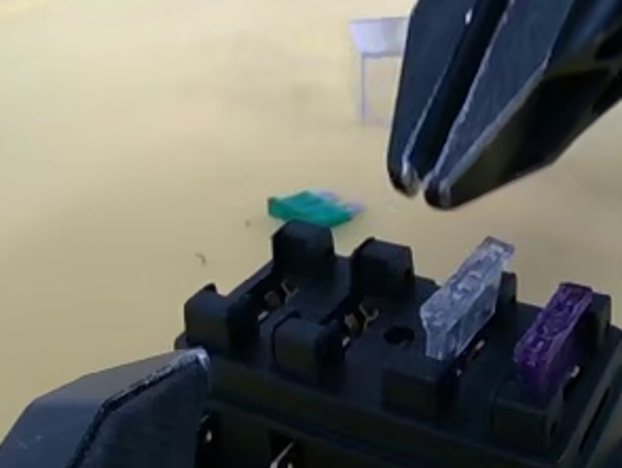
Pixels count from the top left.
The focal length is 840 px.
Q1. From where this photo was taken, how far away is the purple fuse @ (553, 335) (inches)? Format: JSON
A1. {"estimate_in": 4.2}

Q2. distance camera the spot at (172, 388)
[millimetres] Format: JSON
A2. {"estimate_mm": 91}

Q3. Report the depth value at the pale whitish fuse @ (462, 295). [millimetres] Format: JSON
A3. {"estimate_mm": 117}

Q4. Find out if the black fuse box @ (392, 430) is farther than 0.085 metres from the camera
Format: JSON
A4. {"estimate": true}

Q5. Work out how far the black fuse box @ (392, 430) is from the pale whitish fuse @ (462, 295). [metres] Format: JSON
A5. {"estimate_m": 0.022}

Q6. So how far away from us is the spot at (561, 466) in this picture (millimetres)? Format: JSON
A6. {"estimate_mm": 103}

